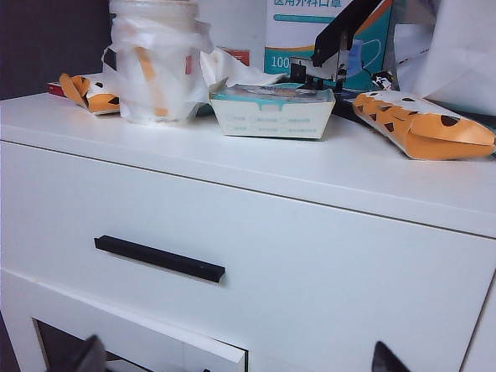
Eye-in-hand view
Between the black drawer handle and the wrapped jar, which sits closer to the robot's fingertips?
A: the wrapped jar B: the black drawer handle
B
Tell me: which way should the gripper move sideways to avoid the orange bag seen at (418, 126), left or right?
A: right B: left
B
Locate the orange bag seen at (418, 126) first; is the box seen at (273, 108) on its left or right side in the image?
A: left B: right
A
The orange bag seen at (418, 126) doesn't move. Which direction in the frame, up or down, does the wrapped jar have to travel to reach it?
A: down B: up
A
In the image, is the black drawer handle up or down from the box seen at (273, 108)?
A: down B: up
A
